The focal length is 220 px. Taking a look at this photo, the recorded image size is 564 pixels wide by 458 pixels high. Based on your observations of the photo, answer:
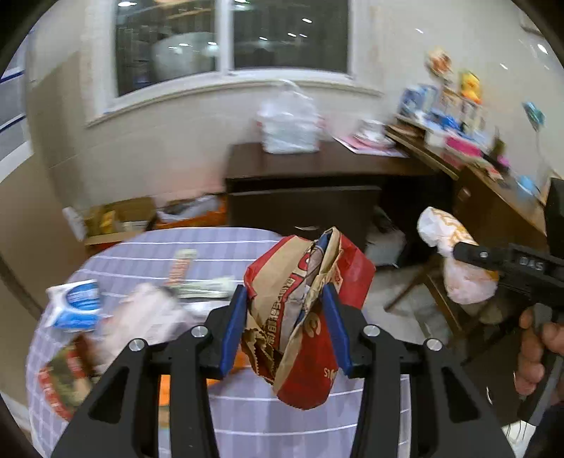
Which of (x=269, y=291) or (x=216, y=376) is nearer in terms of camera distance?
(x=216, y=376)

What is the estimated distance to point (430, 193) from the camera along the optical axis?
86.5 cm

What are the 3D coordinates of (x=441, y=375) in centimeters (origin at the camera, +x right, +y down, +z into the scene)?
(5.0, 4.4, 4.3)

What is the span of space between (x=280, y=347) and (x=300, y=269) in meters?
0.05

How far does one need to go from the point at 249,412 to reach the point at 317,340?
0.14 m

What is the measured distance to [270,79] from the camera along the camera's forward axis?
31.61 inches

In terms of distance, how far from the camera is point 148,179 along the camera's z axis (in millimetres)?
1020

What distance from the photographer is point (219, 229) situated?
0.36m

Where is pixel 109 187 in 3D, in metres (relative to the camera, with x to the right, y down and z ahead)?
(-1.065, -0.295, 0.982)

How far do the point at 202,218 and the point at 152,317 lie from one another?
81.4 centimetres

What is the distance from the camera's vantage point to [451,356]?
0.165 feet

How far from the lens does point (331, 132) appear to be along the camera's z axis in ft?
3.36

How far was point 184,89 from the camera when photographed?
76.3 cm

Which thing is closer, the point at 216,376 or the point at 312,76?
the point at 216,376

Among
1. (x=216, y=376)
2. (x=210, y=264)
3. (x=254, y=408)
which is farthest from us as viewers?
(x=210, y=264)

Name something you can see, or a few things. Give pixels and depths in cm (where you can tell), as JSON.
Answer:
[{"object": "dark wood cabinet", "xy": [307, 197], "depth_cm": 74.2}, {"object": "white plastic bag", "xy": [289, 123], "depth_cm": 76.6}, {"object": "cluttered desk", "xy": [476, 159]}, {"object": "round checked table", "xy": [247, 416], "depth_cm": 15.3}]

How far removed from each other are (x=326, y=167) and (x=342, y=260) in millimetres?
669

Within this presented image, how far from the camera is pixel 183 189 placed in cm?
110.2
